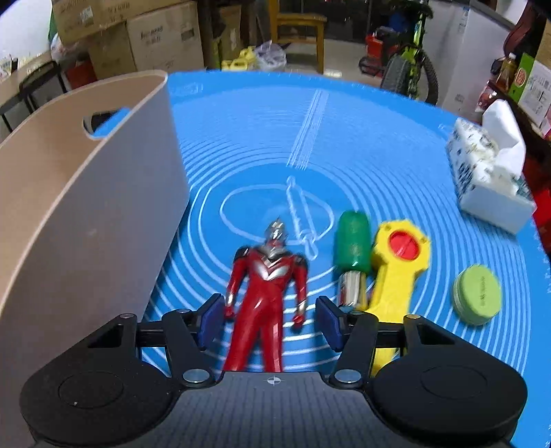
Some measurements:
the green round tin located at (x=476, y=299) depth from viewpoint ... 14.7 cm
the blue mat located at (x=344, y=120) camera range ... 30.3 cm
camera range to the tissue pack located at (x=488, y=172) ... 17.8 cm
distance from camera to the yellow toy located at (x=395, y=265) ... 16.1 cm
which nearer the point at (x=109, y=351) or the point at (x=481, y=244) ... the point at (x=109, y=351)
shallower of the point at (x=389, y=337) and the point at (x=279, y=82) ... the point at (x=389, y=337)
distance from the green round tin located at (x=476, y=299) to the yellow toy located at (x=395, y=265) ... 7.8 cm
